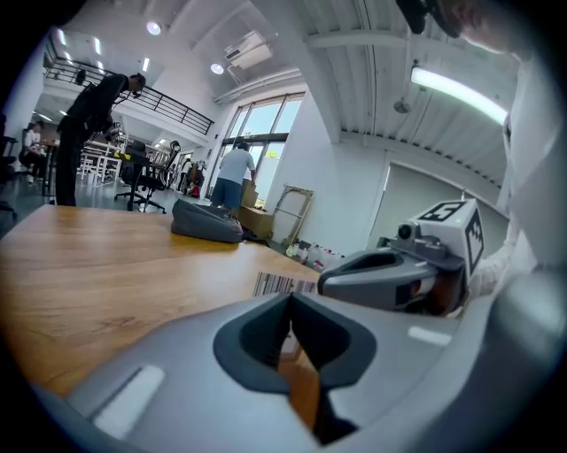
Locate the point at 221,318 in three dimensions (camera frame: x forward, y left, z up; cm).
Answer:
(6.0, 3.5, -5.0)

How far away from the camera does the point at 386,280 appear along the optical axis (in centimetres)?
8.5

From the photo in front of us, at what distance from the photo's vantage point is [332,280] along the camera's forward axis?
104 mm

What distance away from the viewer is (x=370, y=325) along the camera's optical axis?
0.055 m

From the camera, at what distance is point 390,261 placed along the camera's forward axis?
0.429ft

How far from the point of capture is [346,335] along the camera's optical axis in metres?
0.056

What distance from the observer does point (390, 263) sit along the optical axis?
0.130 m

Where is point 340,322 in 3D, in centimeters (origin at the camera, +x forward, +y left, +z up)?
(6.3, -3.0, -5.3)

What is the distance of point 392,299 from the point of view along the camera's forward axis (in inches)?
3.17

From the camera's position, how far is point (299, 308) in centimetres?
9.0

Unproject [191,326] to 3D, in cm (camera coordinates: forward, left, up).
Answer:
(5.1, 4.9, -5.1)

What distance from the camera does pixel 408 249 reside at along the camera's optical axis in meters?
0.123
